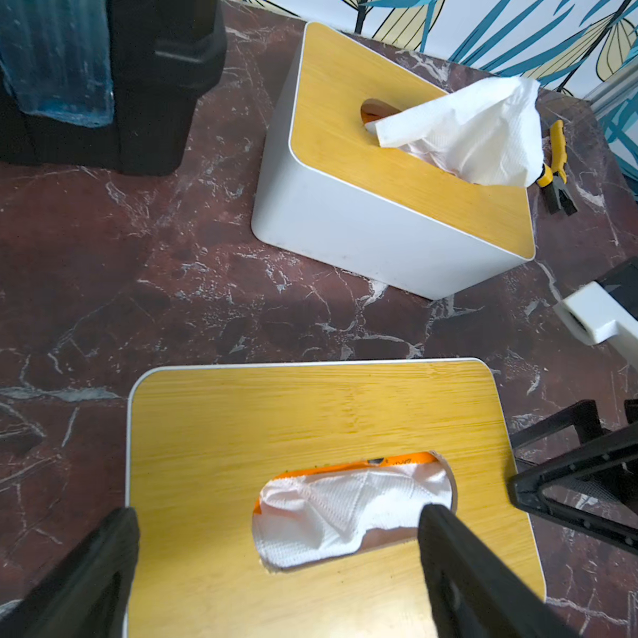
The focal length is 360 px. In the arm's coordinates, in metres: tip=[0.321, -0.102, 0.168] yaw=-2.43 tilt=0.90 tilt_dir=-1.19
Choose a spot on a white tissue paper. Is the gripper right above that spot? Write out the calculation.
White tissue paper: at (471, 131)
Spot straight below the gripper: (222, 501)
Error right in the picture ≈ 0.145 m
Error up in the picture ≈ 0.205 m
Picture right, in the arm's axes = (cos(yaw), sin(yaw)) = (cos(-2.43), sin(-2.43)) = (-0.757, -0.653)
Picture up, in the arm's axes = (-sin(yaw), cos(yaw)) = (0.653, -0.757)
Move = error right × picture right + error up × picture up = 0.145 × (-0.757, -0.653) + 0.205 × (0.653, -0.757) = (0.024, -0.250) m
Goal = tip + move = (0.321, -0.102) + (0.024, -0.250) = (0.345, -0.352) m
Distance to move = √(0.024² + (-0.250)²) = 0.251 m
Lined up (within 0.02 m)? 0.251 ≥ 0.02, so no
